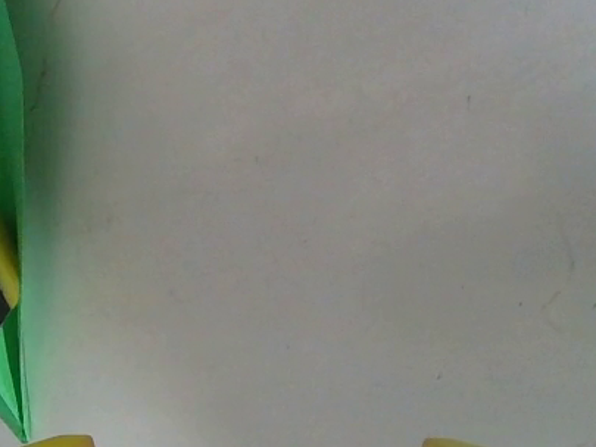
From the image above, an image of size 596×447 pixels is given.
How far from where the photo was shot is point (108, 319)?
18.0 cm

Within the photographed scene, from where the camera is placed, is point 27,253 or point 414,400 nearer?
point 414,400

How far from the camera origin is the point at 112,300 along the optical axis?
0.178 metres

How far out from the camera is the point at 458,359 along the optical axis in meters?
0.135

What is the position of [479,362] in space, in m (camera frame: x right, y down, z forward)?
(0.041, 0.032, 0.133)

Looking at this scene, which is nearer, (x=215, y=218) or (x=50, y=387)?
(x=215, y=218)

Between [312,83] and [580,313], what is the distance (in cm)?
7.8

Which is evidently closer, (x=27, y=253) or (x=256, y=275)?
(x=256, y=275)

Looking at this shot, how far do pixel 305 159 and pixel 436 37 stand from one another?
4.0 cm

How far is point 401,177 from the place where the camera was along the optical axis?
13.5 centimetres

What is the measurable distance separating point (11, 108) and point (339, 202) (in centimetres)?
10.9

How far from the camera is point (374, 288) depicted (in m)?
0.141

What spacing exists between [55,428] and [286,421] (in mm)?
96

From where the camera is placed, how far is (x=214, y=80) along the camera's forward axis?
0.502ft

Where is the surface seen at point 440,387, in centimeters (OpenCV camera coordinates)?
(3.4, 3.9, 13.7)

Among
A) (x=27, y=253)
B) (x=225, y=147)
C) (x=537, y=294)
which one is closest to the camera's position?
(x=537, y=294)

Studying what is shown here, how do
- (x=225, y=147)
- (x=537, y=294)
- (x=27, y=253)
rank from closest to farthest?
1. (x=537, y=294)
2. (x=225, y=147)
3. (x=27, y=253)

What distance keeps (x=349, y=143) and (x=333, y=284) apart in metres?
0.035

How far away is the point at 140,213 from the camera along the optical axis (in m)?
0.169

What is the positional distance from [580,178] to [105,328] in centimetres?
13.9

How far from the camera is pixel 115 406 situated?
0.184 meters

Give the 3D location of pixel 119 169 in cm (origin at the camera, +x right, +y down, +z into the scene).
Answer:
(-5.3, -1.6, 17.0)

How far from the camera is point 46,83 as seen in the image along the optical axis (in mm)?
178
